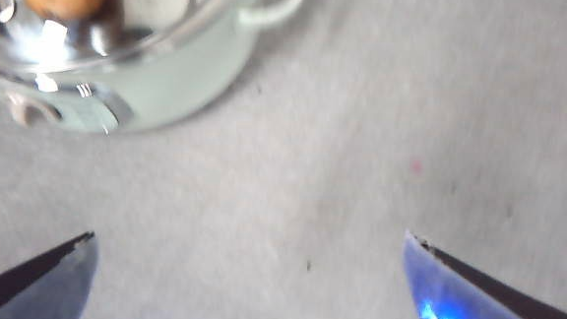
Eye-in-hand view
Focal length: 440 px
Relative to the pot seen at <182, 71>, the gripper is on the right.
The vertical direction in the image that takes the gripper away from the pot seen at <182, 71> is down.
